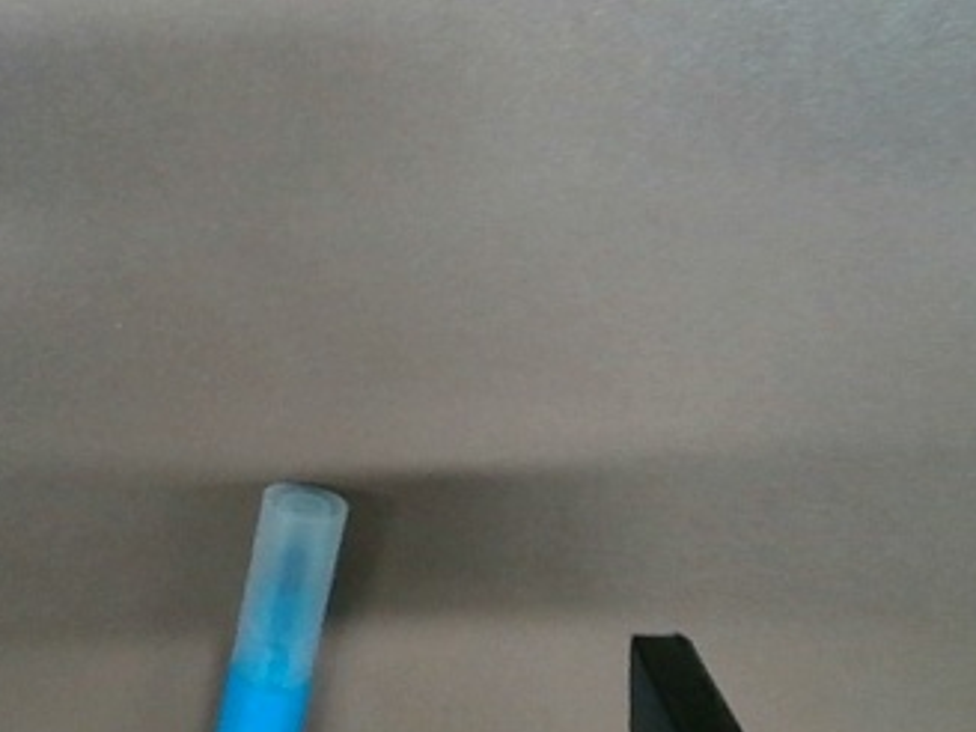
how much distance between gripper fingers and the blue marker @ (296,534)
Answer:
4.4 cm
